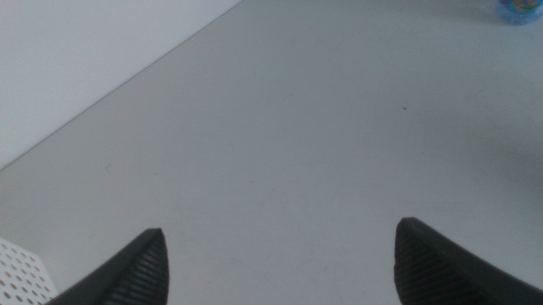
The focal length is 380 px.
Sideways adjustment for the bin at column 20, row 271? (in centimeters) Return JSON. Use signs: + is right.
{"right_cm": -28.4}
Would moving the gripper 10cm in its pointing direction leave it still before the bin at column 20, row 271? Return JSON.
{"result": true}
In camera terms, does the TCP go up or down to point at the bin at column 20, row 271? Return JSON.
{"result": "down"}
